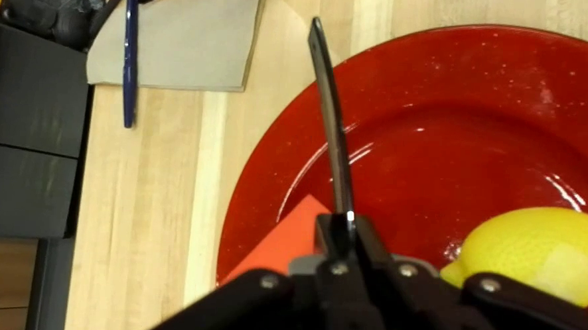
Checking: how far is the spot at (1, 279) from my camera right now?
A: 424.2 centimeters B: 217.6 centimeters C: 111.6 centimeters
B
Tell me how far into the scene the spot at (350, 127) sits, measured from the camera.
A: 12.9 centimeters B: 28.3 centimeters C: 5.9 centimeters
B
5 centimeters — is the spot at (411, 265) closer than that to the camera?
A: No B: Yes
A
